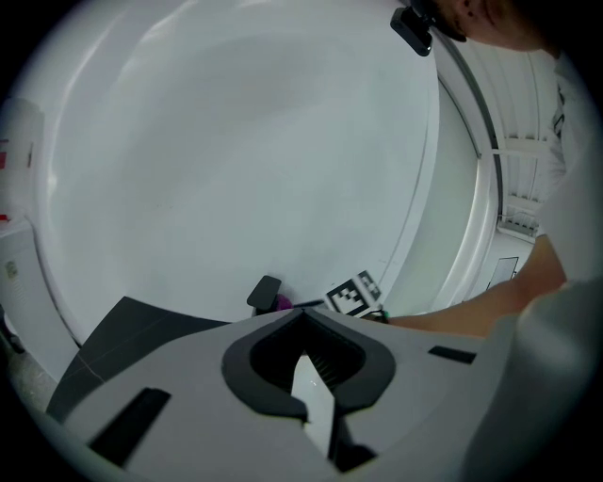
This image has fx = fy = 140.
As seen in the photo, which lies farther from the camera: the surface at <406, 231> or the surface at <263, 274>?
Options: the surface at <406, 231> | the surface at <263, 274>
the surface at <406, 231>
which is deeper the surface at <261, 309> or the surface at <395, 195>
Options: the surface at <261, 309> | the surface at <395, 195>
the surface at <395, 195>
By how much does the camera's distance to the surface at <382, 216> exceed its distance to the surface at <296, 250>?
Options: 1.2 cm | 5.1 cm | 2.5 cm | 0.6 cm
5.1 cm
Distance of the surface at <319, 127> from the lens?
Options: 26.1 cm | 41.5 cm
26.1 cm
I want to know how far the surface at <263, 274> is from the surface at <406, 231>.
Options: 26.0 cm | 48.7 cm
48.7 cm
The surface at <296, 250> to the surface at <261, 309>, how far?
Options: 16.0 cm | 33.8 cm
16.0 cm
